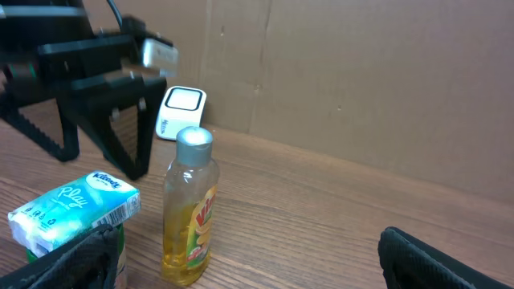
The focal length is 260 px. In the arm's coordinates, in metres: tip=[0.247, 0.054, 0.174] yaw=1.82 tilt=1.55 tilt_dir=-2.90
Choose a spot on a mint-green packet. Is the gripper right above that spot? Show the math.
Mint-green packet: pixel (95, 201)
Spot straight below the gripper: below the picture
Error right in the picture ≈ -0.101 m
Error up in the picture ≈ 0.070 m
Picture right, in the arm's axes = (cos(yaw), sin(yaw)) = (cos(1.82), sin(1.82)) = (-0.247, 0.969)
Picture up, in the arm's axes = (-sin(yaw), cos(yaw)) = (-0.969, -0.247)
Move = error right × picture right + error up × picture up = -0.101 × (-0.247, 0.969) + 0.070 × (-0.969, -0.247) = (-0.043, -0.115) m
New position = tip + move = (0.247, 0.054) + (-0.043, -0.115) = (0.204, -0.061) m
Length of the move = √((-0.043)² + (-0.115)²) = 0.123 m
Lined up (within 0.02 m)? 0.123 ≥ 0.02, so no
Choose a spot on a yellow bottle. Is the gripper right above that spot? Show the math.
Yellow bottle: pixel (193, 171)
Spot straight below the gripper: below the picture
Error right in the picture ≈ -0.044 m
Error up in the picture ≈ 0.120 m
Picture right, in the arm's axes = (cos(yaw), sin(yaw)) = (cos(1.82), sin(1.82)) = (-0.247, 0.969)
Picture up, in the arm's axes = (-sin(yaw), cos(yaw)) = (-0.969, -0.247)
Move = error right × picture right + error up × picture up = -0.044 × (-0.247, 0.969) + 0.120 × (-0.969, -0.247) = (-0.105, -0.072) m
New position = tip + move = (0.247, 0.054) + (-0.105, -0.072) = (0.142, -0.018) m
Length of the move = √((-0.105)² + (-0.072)²) = 0.127 m
Lined up (within 0.02 m)? 0.127 ≥ 0.02, so no
